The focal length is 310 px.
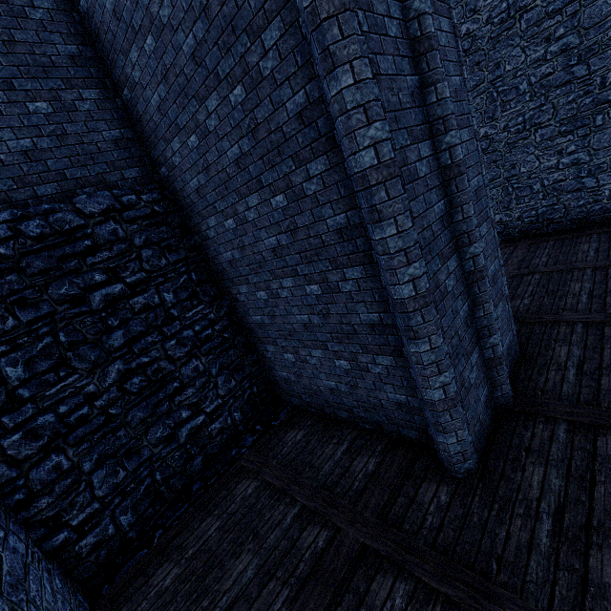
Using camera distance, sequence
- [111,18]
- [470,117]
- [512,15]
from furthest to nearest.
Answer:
[512,15] → [111,18] → [470,117]

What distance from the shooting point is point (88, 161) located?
5.81m

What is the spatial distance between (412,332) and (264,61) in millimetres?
3788

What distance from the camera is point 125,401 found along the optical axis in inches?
218

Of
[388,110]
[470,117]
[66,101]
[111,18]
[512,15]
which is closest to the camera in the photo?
[388,110]

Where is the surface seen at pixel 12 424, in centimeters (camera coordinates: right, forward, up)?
(-429, 448, -174)

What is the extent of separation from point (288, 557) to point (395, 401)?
2710mm

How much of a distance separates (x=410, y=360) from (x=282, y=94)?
3.77m

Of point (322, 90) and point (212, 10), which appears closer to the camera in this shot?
point (322, 90)

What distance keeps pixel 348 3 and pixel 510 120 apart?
11591 mm

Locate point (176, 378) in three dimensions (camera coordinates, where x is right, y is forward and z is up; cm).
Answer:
(-261, 616, -147)

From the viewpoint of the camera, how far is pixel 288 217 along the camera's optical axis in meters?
4.71

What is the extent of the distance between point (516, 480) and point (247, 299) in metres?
5.41

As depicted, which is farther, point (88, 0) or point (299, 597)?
point (88, 0)

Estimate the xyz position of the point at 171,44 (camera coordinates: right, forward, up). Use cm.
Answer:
(-203, 462, 395)

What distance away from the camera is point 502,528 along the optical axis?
12.0 feet

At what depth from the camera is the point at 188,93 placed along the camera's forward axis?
4.87 m

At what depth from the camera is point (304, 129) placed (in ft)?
12.6

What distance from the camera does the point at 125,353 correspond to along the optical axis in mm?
5691

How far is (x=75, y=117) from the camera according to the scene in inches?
225

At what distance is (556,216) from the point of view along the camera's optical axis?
453 inches

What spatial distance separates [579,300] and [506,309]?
2.99m

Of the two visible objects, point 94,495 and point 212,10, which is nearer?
point 212,10
